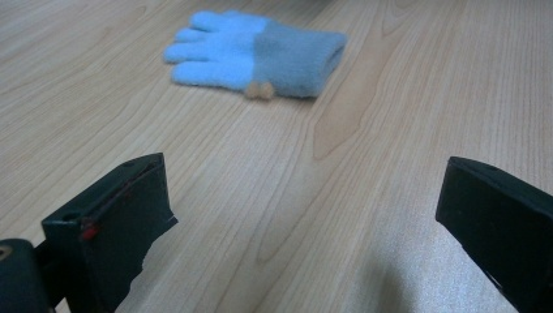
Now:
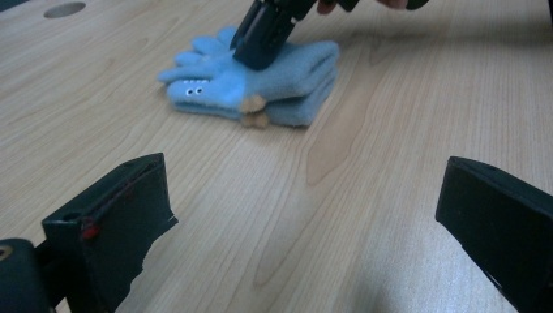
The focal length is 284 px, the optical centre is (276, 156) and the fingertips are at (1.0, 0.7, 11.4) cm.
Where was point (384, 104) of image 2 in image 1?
[396, 76]
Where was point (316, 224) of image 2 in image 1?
[323, 200]
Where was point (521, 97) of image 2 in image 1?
[545, 69]
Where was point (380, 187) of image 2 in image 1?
[391, 162]
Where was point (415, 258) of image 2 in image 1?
[427, 237]
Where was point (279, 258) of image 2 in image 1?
[284, 234]
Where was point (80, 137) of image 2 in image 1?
[76, 108]
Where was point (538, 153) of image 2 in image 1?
out of view
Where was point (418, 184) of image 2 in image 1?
[431, 160]
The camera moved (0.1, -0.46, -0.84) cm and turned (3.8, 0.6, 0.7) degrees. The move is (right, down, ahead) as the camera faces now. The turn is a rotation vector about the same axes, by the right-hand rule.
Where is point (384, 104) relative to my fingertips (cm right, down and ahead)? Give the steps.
Match in image 1: (396, 76)
Lens distortion: small
Without the rotation = (396, 76) rotated by (-3.8, -0.6, -0.7) degrees = (390, 95)
Disparity in y = 95 − 104 = -9 px, too small to triangulate
Depth ≈ 19.6 cm
Right of the camera = (x − centre x) × depth / focal length = (384 − 276) × 19.6 / 284 = 7.5 cm
Down from the camera = (y − centre y) × depth / focal length = (104 − 156) × 19.6 / 284 = -3.6 cm
From the fingertips = (right, down, depth) − fingertips = (7.5, -3.6, 19.6) − (1.0, 0.7, 11.4) = (6.5, -4.3, 8.2) cm
Between the fingers? no
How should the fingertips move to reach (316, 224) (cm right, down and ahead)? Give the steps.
Match in image 1: (323, 200)
Lens distortion: small
Without the rotation = (323, 200) rotated by (-3.8, -0.6, -0.7) degrees = (321, 219)
Disparity in x = 321 − 316 = 5 px, too small to triangulate
Depth ≈ 14.1 cm
Right of the camera = (x − centre x) × depth / focal length = (316 − 276) × 14.1 / 284 = 2.0 cm
Down from the camera = (y − centre y) × depth / focal length = (224 − 156) × 14.1 / 284 = 3.4 cm
From the fingertips = (right, down, depth) − fingertips = (2.0, 3.4, 14.1) − (1.0, 0.7, 11.4) = (1.0, 2.7, 2.7) cm
Between the fingers? no
